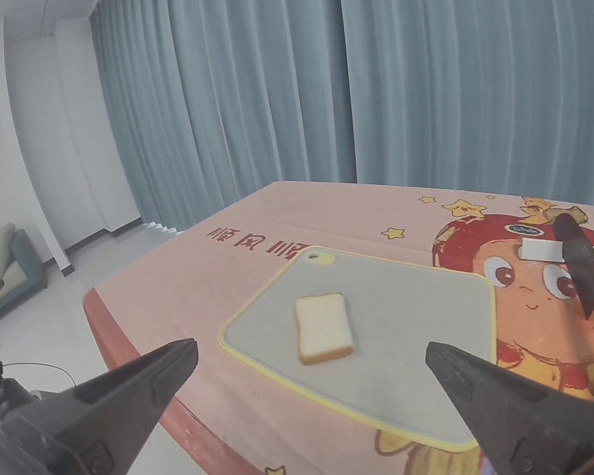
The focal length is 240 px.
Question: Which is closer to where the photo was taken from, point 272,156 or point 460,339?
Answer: point 460,339

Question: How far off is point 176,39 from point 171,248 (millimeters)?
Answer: 1696

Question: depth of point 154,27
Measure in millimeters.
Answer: 1329

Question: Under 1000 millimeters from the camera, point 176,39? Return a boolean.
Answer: false

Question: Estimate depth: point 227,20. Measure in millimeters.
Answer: 1015

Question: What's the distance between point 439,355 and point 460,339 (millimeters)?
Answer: 142

